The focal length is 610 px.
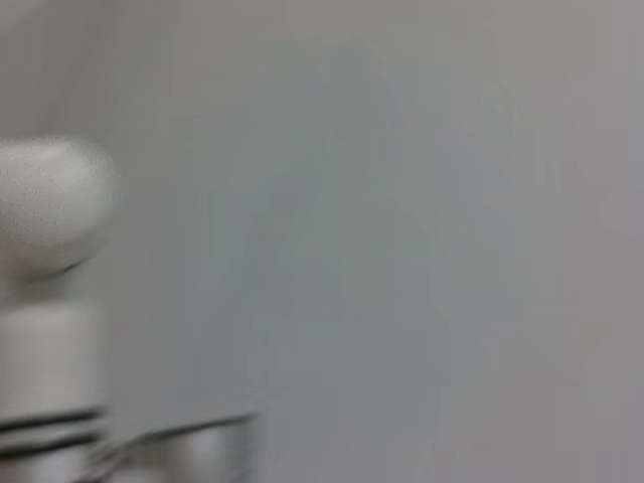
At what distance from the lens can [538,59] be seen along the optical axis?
2.059ft

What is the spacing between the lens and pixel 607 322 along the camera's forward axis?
0.507m

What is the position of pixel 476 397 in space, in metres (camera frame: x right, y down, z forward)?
(0.133, 0.140, 0.554)

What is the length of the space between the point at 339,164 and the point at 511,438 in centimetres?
38.9

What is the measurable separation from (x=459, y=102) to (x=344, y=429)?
1.230 ft

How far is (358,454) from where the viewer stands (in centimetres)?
61.3

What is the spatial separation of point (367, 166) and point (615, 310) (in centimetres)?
33.3

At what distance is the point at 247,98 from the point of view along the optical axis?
3.157 feet

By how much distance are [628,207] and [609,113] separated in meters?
0.096

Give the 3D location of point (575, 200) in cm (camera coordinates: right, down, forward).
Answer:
(22.0, -3.8, 54.9)

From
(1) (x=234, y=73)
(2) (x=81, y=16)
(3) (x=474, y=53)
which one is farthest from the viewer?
(2) (x=81, y=16)

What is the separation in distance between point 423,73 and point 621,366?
405 millimetres

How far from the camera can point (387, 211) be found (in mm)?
690

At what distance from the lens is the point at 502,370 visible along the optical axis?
21.57 inches

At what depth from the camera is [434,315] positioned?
606mm

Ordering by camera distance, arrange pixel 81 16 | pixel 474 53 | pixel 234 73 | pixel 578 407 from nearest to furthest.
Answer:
pixel 578 407 → pixel 474 53 → pixel 234 73 → pixel 81 16

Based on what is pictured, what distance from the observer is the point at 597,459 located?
1.581 ft

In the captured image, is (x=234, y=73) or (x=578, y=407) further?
(x=234, y=73)

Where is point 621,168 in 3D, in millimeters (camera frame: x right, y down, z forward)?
(253, -64, 532)

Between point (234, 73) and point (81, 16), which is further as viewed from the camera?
point (81, 16)

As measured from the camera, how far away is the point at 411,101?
2.392 ft

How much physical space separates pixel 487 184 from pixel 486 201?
0.019 m
